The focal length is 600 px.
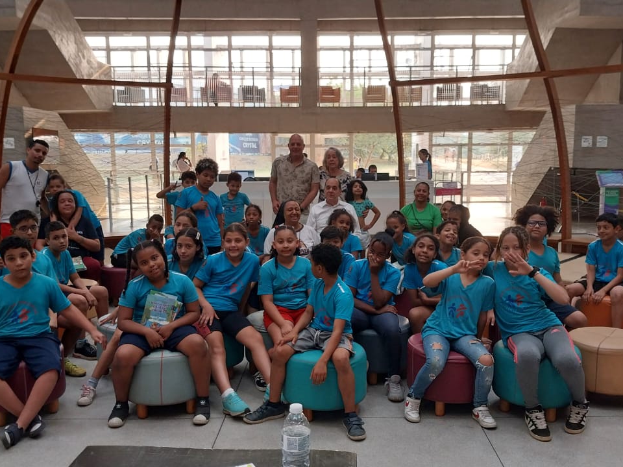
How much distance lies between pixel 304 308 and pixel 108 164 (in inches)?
308

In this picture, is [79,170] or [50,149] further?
[50,149]

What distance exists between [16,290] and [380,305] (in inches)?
93.2

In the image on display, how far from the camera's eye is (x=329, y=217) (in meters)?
5.45

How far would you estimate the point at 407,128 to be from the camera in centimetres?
1149

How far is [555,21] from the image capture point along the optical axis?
1379 cm

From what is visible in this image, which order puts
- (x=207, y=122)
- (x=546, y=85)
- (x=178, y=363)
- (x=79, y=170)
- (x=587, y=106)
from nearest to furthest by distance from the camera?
(x=178, y=363) < (x=546, y=85) < (x=79, y=170) < (x=587, y=106) < (x=207, y=122)

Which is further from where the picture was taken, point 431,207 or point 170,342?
point 431,207

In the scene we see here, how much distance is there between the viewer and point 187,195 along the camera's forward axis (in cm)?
630

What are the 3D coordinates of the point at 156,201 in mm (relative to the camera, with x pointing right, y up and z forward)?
(-2457, 509, 9638)

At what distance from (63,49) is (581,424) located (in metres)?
15.1

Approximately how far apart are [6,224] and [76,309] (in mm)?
2779

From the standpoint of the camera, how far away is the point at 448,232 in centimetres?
468

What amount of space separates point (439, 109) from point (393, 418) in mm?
13727

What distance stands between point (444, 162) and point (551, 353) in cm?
1526

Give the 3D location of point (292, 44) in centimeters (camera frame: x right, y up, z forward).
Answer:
(-61, 610, 1945)

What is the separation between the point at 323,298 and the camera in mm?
3846

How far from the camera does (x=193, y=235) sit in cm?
448

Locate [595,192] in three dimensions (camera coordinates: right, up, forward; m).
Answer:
(5.48, 0.78, 11.41)

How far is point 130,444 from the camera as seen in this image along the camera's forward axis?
348 cm

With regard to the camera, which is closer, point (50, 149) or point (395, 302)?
point (395, 302)

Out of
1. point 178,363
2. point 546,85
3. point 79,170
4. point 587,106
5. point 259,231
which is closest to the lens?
point 178,363

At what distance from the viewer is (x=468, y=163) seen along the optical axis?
16.8 m
